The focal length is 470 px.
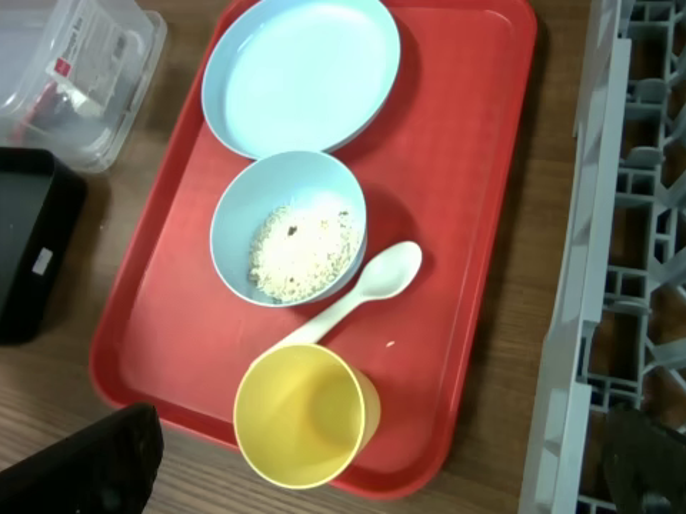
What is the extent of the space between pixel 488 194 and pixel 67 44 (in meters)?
0.37

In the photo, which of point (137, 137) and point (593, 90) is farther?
point (137, 137)

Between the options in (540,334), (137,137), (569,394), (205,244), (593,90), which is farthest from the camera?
(137,137)

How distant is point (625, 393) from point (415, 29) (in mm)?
335

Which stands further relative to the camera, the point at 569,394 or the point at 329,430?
the point at 329,430

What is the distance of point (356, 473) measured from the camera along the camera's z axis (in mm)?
315

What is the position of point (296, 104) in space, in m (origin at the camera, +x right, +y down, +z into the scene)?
(-0.040, -0.136, 0.418)

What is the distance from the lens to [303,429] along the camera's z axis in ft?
1.04

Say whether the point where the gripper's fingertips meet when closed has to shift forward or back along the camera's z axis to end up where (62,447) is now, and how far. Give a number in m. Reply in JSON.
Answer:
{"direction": "back", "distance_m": 0.020}

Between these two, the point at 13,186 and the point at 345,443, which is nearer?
the point at 345,443

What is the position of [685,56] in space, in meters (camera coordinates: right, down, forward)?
(0.234, -0.138, 0.296)

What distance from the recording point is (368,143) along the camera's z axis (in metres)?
0.39

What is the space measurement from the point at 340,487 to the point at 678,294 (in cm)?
25.2

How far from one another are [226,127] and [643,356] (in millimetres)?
375

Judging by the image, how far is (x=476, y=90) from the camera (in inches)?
14.54

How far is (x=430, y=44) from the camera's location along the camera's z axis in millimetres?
395

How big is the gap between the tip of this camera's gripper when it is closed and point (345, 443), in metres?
0.24

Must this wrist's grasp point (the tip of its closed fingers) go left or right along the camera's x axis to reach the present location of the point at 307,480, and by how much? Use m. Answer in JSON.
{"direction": "left", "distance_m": 0.026}

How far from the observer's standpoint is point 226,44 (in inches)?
17.61

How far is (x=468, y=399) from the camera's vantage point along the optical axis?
1.009 ft

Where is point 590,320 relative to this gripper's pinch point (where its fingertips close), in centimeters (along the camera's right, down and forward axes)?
(10.8, -0.5, 11.2)

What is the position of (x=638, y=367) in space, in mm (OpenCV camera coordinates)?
(179, 67, 266)

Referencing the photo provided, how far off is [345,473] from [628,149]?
0.993ft

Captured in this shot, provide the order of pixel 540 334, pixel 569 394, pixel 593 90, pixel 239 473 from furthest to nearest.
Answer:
pixel 239 473 > pixel 540 334 > pixel 593 90 > pixel 569 394

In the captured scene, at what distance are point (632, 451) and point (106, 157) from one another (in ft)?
1.64

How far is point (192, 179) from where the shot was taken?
0.43m

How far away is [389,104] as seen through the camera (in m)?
0.39
